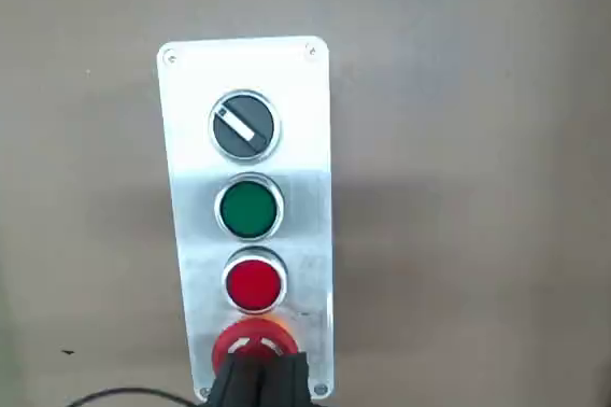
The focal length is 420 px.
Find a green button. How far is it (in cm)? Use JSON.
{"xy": [249, 209], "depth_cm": 17.3}
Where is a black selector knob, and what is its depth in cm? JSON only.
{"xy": [243, 128], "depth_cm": 16.2}
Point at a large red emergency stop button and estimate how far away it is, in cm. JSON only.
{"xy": [263, 338], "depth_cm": 17.5}
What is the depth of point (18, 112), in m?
0.239
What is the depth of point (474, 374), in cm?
28.0
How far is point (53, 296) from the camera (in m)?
0.269
